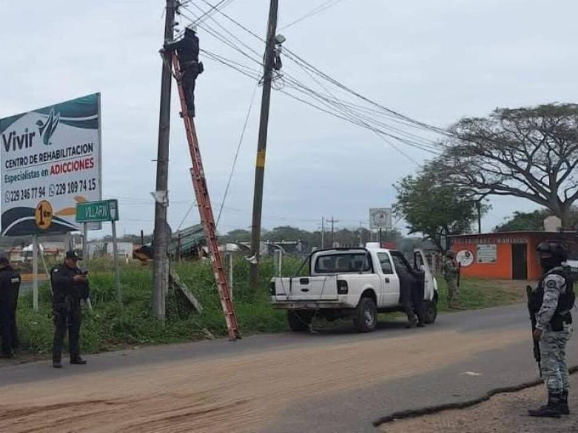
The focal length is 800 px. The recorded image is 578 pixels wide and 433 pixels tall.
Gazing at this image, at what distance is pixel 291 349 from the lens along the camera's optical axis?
1350 centimetres

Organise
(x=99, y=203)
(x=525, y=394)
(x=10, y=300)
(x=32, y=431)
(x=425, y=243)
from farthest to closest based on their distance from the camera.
(x=425, y=243)
(x=99, y=203)
(x=10, y=300)
(x=525, y=394)
(x=32, y=431)

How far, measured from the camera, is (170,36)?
15977 mm

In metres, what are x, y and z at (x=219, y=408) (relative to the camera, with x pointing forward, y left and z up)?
(8.11, 0.70, -1.94)

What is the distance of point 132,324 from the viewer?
14.8 m

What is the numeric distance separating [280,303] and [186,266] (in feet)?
16.6

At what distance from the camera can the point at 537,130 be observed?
44.7 m

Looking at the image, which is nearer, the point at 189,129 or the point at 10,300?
the point at 10,300

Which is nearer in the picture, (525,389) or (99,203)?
(525,389)

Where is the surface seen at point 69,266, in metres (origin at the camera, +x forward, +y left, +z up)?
(11.55, 3.13, -0.72)

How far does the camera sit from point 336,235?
71024mm

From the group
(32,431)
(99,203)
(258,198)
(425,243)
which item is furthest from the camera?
(425,243)

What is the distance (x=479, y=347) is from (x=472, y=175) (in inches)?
1338

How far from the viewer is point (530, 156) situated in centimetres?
4557

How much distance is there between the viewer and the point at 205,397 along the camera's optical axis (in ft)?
28.5

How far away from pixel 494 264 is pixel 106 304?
103 ft

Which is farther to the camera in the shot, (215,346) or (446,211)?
(446,211)

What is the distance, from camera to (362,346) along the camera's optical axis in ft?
45.6

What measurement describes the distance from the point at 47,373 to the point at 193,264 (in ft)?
34.7

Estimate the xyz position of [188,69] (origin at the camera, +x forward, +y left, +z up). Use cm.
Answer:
(1602, 199, 292)

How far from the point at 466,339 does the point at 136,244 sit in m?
57.5

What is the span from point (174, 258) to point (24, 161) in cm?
574

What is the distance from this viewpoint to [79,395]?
8869mm
